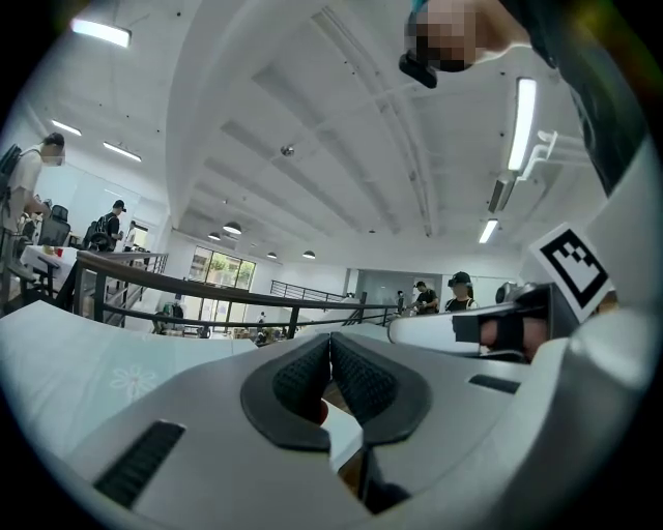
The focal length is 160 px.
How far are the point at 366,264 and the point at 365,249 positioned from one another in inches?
22.14

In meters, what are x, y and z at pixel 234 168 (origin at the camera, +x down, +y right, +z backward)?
(-2.276, -2.340, -3.172)

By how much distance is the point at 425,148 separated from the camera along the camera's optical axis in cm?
184.7

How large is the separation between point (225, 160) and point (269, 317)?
6697 millimetres

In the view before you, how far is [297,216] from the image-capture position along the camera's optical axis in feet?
16.96

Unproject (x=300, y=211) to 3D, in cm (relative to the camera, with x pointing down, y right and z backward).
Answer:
(-166.0, -97.6, -514.3)

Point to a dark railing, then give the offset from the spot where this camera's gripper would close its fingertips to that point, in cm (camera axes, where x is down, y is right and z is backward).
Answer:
(208,290), offset (12.6, -72.5, -67.3)

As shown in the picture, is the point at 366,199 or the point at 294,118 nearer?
the point at 294,118

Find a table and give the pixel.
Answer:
(73,361)

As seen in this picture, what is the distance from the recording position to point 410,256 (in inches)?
190.46

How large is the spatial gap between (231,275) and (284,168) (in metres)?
5.20

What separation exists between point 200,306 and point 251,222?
461.9cm

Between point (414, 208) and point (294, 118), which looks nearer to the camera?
point (294, 118)

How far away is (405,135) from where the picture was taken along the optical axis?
1.67 m

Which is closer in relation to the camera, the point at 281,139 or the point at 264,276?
the point at 281,139

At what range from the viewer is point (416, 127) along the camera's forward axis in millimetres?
1560

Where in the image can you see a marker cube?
(573, 266)

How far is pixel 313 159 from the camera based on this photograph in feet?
9.38

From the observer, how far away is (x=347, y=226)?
220.25 inches

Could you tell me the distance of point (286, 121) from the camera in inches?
78.36
